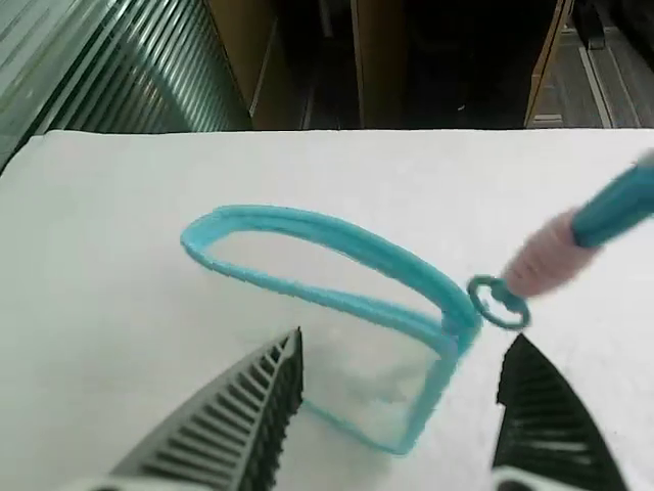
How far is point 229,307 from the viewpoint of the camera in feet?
1.378

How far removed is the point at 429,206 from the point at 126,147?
36.6cm

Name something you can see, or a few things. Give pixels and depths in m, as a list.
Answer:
- pouch (347, 358): 0.384 m

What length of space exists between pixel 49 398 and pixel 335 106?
1.492 metres

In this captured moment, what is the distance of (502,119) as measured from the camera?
116.4cm

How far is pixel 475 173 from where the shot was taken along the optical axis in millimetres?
480

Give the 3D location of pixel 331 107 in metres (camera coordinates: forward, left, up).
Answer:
(1.705, -0.012, 0.515)

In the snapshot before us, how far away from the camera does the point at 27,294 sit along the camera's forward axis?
449 mm

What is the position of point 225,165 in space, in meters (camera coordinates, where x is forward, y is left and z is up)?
(0.523, 0.117, 0.093)

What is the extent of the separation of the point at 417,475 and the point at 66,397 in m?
0.288

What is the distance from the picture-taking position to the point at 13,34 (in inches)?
24.93

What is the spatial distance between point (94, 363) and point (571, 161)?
0.495 m

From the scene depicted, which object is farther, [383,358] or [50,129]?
[50,129]

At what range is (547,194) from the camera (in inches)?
17.95

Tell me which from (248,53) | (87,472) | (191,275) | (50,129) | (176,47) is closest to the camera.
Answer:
(87,472)

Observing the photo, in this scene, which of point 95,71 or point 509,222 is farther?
point 95,71

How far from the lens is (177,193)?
505 mm

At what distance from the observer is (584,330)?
1.243 ft
